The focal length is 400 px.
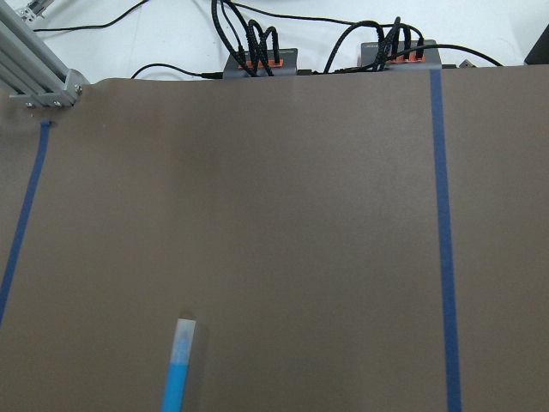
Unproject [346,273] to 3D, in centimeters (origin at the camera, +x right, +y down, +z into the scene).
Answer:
(6.2, 5.9, 33.7)

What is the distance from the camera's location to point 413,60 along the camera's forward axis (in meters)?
0.479

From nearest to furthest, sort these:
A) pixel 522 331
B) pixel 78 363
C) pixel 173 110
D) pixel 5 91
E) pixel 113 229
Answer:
pixel 522 331, pixel 78 363, pixel 113 229, pixel 173 110, pixel 5 91

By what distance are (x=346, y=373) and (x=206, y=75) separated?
1.318 feet

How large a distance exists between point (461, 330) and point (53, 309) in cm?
35.3

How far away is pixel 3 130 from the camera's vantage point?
0.435 m

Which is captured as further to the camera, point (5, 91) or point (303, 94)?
point (5, 91)

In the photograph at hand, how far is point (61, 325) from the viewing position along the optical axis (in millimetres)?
355

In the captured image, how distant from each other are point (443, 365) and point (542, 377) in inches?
2.81

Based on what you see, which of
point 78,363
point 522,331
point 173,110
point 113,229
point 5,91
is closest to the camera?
point 522,331

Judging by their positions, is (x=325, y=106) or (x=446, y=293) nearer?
(x=446, y=293)

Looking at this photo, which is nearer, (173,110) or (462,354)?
(462,354)

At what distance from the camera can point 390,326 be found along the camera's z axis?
0.319 m

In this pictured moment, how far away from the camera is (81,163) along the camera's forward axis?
40.8 cm

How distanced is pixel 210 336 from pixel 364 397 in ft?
0.436

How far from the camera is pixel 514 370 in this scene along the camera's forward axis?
11.73 inches

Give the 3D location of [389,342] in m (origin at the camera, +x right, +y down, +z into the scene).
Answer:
(0.091, 0.110, 0.315)

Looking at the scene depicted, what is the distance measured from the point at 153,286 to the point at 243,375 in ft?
0.364

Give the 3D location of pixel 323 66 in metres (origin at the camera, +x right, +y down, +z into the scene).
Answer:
(0.066, -0.185, 0.529)

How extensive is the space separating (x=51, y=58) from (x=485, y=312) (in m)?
0.454

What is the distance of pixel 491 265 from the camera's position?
0.324m

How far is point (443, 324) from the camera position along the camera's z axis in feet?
1.032

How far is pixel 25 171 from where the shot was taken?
0.415 m
